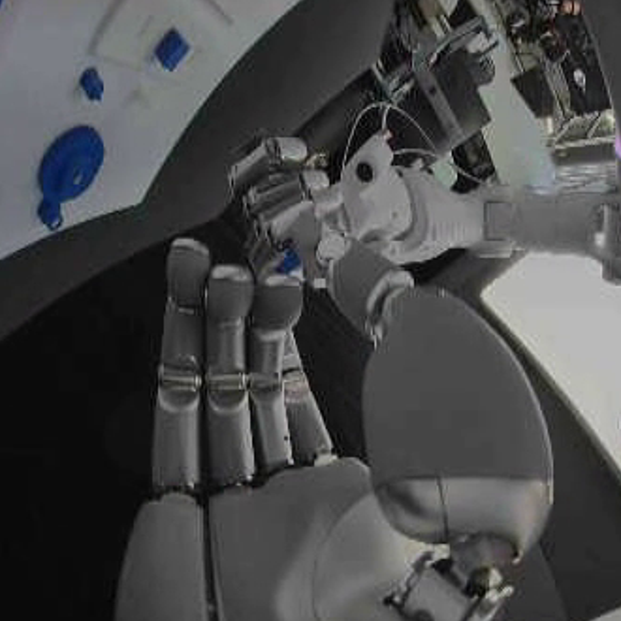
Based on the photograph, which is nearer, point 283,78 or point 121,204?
point 121,204

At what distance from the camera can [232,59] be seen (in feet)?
0.738

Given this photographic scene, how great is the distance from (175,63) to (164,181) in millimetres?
226

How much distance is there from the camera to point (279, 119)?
0.511 meters

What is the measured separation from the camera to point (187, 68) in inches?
7.25

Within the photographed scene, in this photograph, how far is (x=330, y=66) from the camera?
0.428 metres

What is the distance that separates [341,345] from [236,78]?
6.786 ft

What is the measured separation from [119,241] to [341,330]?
212.5cm

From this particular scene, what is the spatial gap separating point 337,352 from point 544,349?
1661 millimetres

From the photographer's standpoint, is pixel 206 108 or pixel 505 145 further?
pixel 505 145

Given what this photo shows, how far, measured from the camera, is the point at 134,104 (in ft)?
0.545

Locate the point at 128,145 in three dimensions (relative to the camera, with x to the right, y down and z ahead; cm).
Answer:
(-18.9, -13.4, 20.5)

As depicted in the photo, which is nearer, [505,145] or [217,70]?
[217,70]

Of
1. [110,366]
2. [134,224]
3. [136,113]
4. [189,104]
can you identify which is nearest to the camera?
[136,113]

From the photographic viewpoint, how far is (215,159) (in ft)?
1.403

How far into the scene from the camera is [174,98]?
20.7cm

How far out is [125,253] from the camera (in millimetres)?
384

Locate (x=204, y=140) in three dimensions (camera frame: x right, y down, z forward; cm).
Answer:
(-16.5, -20.6, 33.9)

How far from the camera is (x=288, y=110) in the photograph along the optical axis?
0.501 m

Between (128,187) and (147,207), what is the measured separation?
90mm

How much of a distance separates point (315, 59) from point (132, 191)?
33.5 centimetres

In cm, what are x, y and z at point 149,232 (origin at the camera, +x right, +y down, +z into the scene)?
(-30.2, -11.6, 41.8)

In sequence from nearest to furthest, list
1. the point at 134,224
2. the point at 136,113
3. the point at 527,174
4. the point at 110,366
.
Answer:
the point at 136,113 → the point at 134,224 → the point at 110,366 → the point at 527,174
